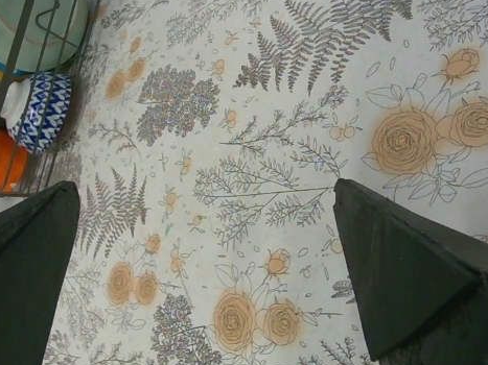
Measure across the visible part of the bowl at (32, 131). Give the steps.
Real size ≈ 9.9 cm
Edges: (23, 147), (45, 72)
Size in the image = √((45 − 23)² + (147 − 72)²) = 78 px
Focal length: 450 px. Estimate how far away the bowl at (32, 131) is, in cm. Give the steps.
Distance = focal length × real size ÷ size in the image = 450 × 9.9 ÷ 78 = 57.1 cm
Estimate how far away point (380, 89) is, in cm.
29.8
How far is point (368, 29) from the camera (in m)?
0.320
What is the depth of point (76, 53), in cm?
64.4
